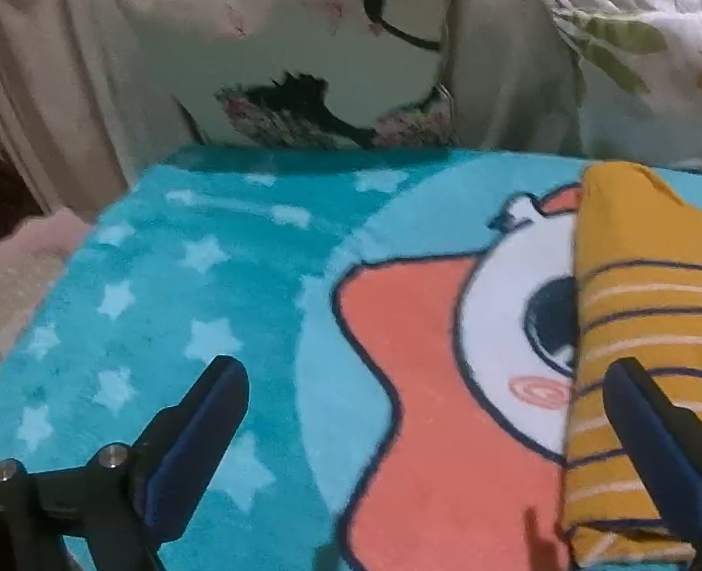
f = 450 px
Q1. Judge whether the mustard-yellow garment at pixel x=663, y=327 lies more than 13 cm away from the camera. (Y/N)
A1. Y

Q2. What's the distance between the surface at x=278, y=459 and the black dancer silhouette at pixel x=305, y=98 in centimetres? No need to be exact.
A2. About 34 cm

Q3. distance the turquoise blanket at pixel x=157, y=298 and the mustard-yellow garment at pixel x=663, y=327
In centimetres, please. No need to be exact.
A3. About 43 cm

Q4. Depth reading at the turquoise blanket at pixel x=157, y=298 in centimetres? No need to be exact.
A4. About 42 cm

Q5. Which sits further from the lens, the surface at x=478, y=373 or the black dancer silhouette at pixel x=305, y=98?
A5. The black dancer silhouette at pixel x=305, y=98

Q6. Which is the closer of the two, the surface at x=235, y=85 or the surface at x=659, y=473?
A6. The surface at x=659, y=473

